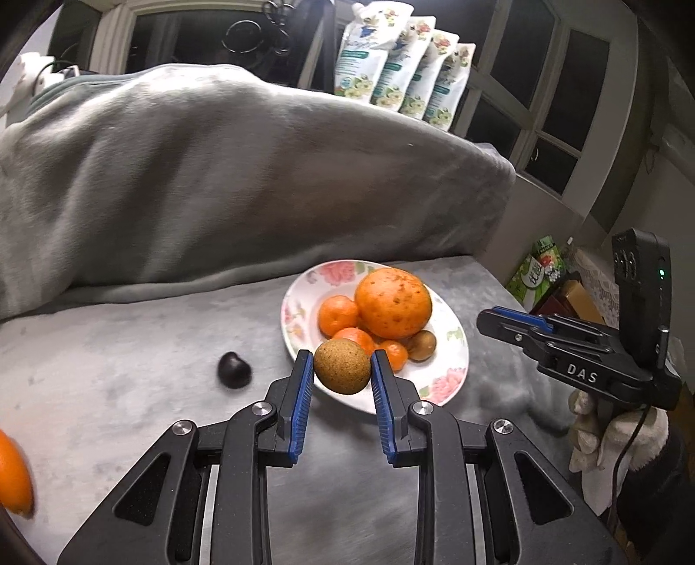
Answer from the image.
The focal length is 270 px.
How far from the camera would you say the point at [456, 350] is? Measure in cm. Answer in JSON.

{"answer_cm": 23.8}

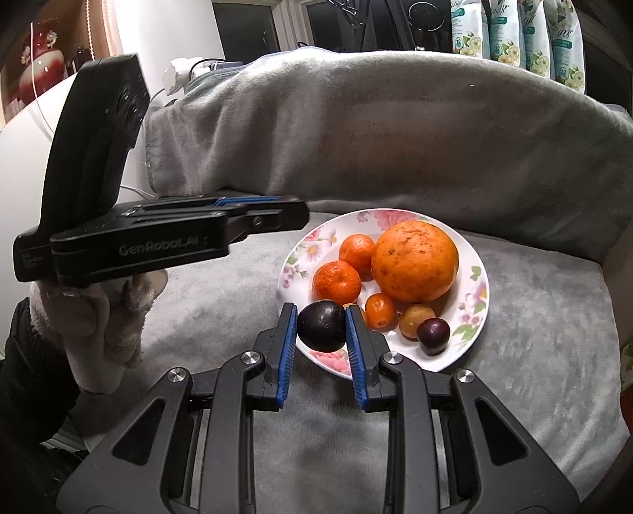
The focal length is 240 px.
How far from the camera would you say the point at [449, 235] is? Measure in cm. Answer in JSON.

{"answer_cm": 21.0}

